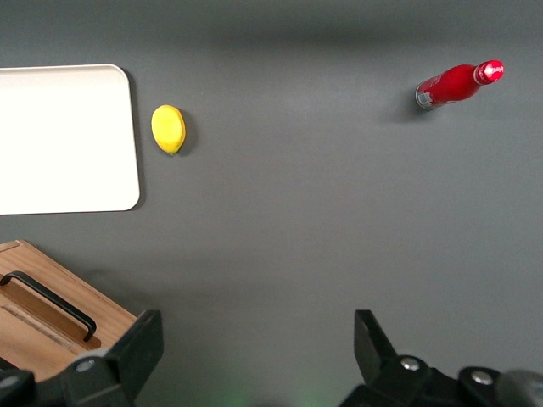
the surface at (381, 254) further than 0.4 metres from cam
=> Yes
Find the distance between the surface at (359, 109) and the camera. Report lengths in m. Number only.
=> 0.609
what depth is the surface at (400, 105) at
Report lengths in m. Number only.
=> 0.608
